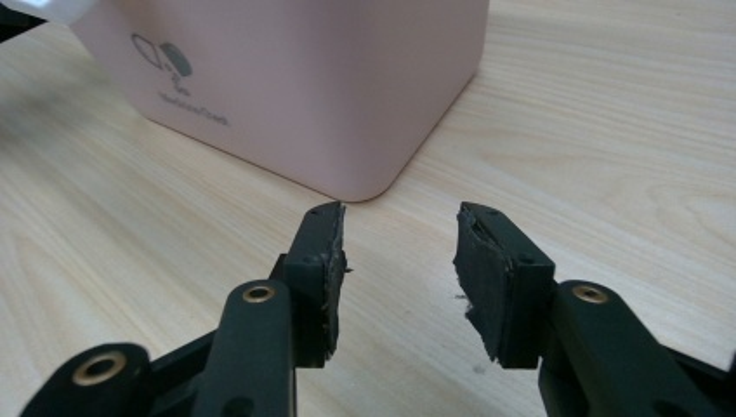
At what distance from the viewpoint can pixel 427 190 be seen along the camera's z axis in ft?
0.614

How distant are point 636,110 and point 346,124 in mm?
164

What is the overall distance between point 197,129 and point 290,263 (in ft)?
0.579

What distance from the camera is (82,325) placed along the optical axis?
0.163 m

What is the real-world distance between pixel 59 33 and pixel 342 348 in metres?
0.444

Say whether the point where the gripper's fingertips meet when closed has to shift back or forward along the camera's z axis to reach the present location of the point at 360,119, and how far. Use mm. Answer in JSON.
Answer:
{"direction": "forward", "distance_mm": 36}

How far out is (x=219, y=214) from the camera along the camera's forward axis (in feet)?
0.634

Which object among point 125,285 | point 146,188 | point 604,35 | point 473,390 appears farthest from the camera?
point 604,35

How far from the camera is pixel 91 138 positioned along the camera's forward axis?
0.251 m

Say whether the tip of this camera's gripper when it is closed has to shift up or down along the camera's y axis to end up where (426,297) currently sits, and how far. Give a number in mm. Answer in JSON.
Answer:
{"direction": "down", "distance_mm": 30}

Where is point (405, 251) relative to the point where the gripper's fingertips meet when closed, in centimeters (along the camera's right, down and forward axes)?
(0.8, 1.2, 5.4)

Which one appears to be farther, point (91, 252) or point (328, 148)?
point (91, 252)

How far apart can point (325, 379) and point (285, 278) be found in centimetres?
7.9

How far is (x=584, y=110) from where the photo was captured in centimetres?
20.8

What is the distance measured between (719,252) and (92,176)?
1.037 ft

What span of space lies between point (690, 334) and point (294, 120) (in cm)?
16.5

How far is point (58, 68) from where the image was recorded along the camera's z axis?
326 millimetres

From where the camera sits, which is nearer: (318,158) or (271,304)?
(271,304)

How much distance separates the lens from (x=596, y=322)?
0.062 metres

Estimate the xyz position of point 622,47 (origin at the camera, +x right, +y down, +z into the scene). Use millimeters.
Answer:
(164, -103, 240)

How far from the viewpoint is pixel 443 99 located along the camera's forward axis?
206 millimetres

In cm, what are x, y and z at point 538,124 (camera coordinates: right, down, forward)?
(9.4, -4.6, 20.6)

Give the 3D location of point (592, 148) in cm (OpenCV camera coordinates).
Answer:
(11.4, -3.0, 19.0)

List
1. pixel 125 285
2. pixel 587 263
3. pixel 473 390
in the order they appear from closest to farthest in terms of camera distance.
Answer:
1. pixel 473 390
2. pixel 587 263
3. pixel 125 285

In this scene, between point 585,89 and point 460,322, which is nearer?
point 460,322

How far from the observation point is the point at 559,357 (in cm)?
6.9

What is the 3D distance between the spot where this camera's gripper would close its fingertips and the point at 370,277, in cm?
5.3
